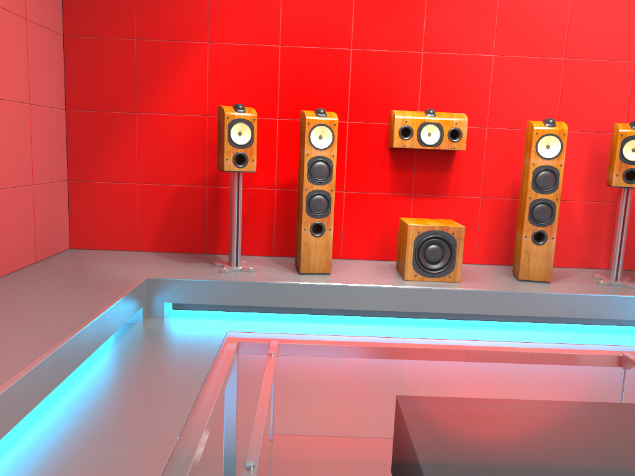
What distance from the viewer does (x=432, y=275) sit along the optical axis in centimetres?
348

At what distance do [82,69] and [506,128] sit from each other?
3030mm

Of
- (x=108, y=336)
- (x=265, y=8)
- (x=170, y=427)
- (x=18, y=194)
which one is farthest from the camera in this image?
(x=265, y=8)

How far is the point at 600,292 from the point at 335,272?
1647 mm

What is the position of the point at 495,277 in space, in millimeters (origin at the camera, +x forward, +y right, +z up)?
(3668, 1189, -267)

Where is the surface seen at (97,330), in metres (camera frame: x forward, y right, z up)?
(2.51, -1.01, -0.42)

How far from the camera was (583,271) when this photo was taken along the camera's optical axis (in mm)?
3994

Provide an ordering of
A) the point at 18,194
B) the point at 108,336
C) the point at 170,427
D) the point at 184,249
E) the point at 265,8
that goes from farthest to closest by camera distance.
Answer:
1. the point at 184,249
2. the point at 265,8
3. the point at 18,194
4. the point at 108,336
5. the point at 170,427

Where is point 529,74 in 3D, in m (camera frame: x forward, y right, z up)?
(3.88, 1.49, 1.15)

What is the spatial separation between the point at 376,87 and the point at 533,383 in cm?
326

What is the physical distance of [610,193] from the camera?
13.2 feet

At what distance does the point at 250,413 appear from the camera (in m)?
0.75

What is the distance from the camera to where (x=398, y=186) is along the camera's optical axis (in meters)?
4.00

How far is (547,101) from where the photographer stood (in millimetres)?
3913

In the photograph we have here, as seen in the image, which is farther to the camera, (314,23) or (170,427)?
(314,23)

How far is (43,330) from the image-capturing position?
2.31m

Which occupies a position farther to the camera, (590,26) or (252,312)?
(590,26)

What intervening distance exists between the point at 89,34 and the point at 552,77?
3254 mm

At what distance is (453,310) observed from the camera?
3.33 meters

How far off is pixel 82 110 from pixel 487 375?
3.73 m

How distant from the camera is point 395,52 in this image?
12.6 ft

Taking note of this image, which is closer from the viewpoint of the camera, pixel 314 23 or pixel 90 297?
pixel 90 297

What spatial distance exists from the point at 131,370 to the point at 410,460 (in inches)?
85.4
